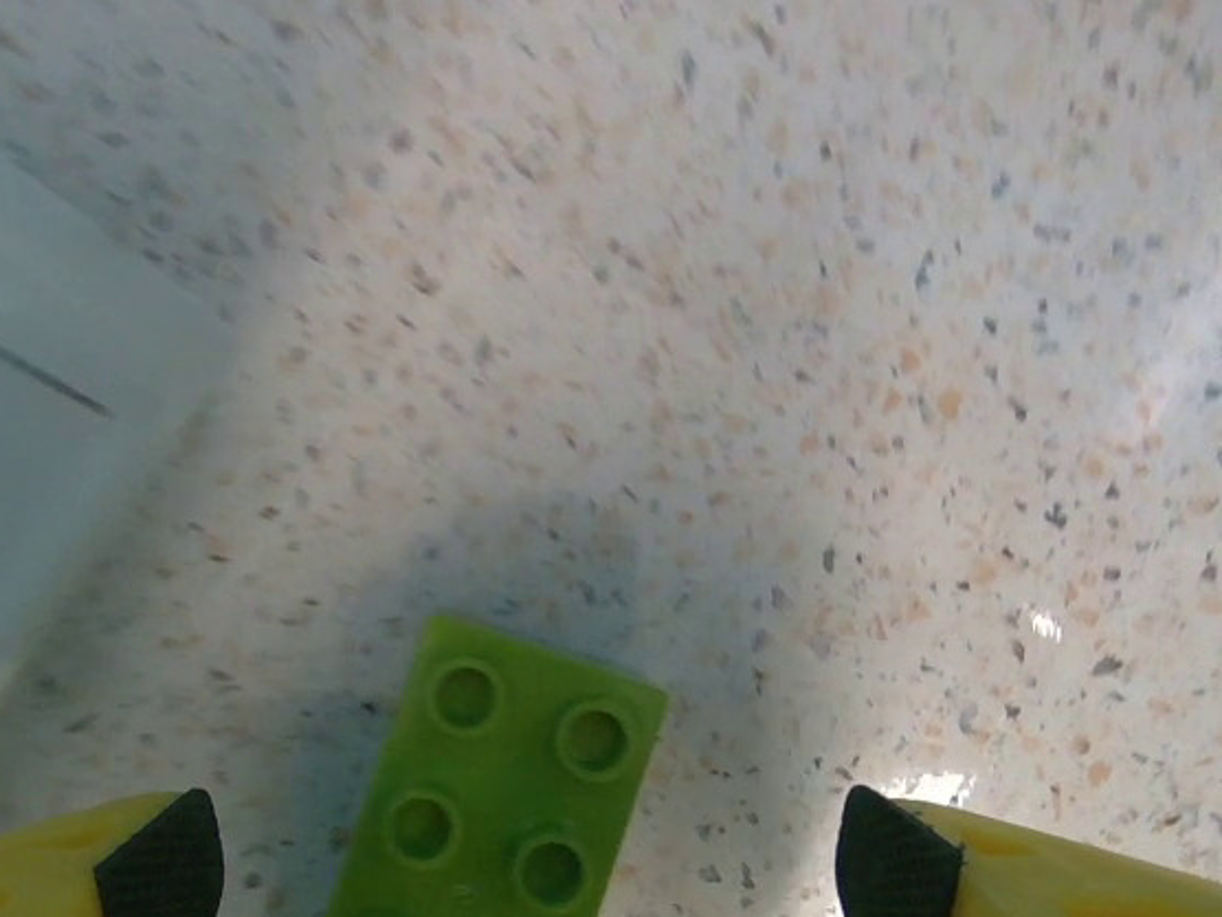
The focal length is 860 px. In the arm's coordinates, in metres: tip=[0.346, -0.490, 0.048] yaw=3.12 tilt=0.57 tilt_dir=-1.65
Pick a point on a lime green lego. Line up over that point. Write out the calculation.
Lime green lego: at (486, 841)
Where the gripper would land: (528, 822)
Error right in the picture ≈ -0.005 m
Error up in the picture ≈ -0.002 m
Picture right, in the arm's axes = (cos(yaw), sin(yaw)) = (cos(3.12), sin(3.12)) = (-1.000, 0.022)
Picture up, in the arm's axes = (-sin(yaw), cos(yaw)) = (-0.022, -1.000)
Move = error right * picture right + error up * picture up = -0.005 * (-1.000, 0.022) + (-0.002) * (-0.022, -1.000) = (0.005, 0.002) m
New position = tip + move = (0.346, -0.490) + (0.005, 0.002) = (0.351, -0.488) m
Distance to move = sqrt(0.005^2 + 0.002^2) = 0.005 m
Lined up before the move (within 0.02 m)? 0.005 < 0.02, so yes
